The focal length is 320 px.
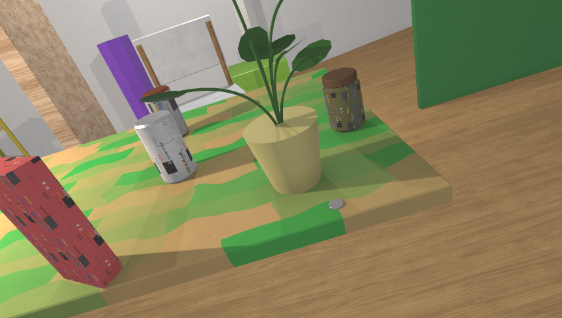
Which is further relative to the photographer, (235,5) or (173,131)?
(173,131)

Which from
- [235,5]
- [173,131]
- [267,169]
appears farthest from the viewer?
[173,131]

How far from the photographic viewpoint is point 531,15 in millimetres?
1745

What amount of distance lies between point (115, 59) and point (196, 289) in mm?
2121

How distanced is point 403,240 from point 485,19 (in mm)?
1377

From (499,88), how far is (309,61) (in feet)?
6.361

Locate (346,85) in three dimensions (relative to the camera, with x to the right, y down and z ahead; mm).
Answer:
(108, -121, 523)

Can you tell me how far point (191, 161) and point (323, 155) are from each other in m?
0.247

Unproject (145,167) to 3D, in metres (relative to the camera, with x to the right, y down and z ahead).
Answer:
(-0.294, 0.018, 0.686)

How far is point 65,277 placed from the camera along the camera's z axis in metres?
0.433

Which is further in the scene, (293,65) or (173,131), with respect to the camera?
(173,131)

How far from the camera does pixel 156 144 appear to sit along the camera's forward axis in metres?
0.540

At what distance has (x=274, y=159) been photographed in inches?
16.35

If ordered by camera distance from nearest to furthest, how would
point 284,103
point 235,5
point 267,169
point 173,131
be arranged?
point 235,5
point 267,169
point 173,131
point 284,103

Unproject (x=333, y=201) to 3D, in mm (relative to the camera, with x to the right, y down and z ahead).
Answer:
(69, 56, 414)

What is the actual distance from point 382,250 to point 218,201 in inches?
32.89

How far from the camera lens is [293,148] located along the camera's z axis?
0.404m

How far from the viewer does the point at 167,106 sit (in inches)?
28.94

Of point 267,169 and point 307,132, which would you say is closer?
point 307,132

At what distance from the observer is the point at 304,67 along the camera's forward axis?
0.448m

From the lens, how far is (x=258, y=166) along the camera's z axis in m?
0.552

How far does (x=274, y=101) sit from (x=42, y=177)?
0.915 ft

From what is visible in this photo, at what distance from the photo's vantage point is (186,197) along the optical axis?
0.532 metres
